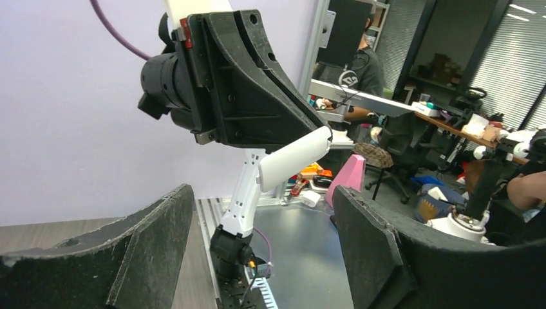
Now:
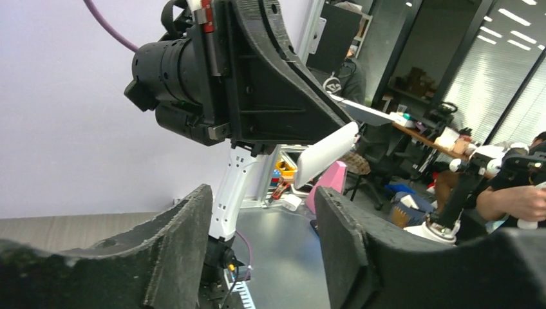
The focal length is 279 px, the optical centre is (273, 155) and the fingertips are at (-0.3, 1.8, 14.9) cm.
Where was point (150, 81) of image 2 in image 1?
[155, 93]
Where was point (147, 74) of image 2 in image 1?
[152, 87]
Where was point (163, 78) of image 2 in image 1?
[163, 89]
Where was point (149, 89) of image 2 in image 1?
[157, 100]
